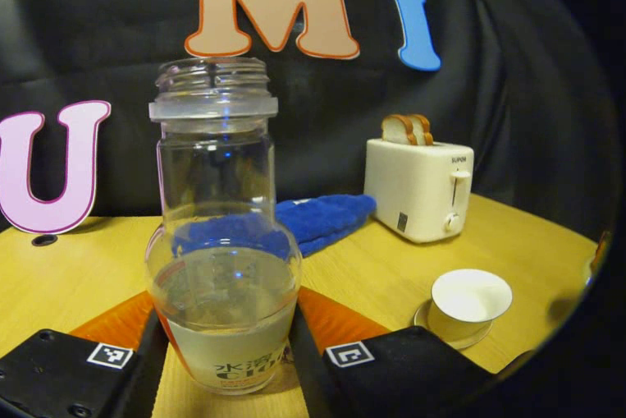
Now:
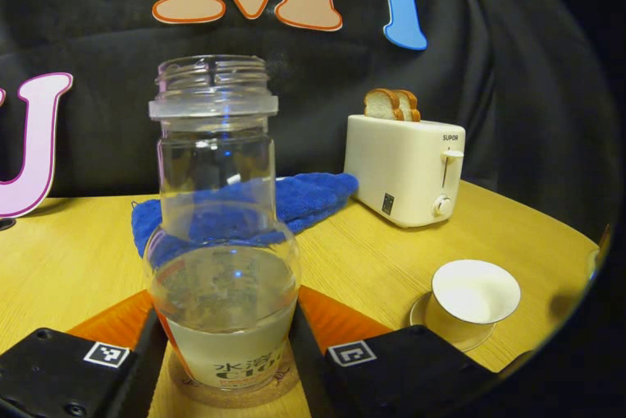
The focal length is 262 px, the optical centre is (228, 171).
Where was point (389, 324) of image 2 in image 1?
[390, 326]
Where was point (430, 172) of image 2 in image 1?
[440, 192]
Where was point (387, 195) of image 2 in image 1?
[402, 214]
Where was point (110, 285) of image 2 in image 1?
hidden
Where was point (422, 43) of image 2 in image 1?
[435, 63]
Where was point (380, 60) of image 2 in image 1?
[395, 83]
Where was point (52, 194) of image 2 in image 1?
[94, 213]
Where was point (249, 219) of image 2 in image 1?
moved
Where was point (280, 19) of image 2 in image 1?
[302, 50]
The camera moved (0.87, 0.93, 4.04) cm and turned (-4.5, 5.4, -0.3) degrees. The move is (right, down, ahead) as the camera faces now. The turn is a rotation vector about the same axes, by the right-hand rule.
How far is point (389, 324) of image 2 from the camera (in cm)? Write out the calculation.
Same point in image 1: (390, 326)
Lens distortion: too large to triangulate
Estimated depth ~ 14.0 cm
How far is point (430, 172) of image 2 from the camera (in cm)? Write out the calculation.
Same point in image 1: (440, 192)
Lens distortion: too large to triangulate
Estimated depth ~ 25.6 cm
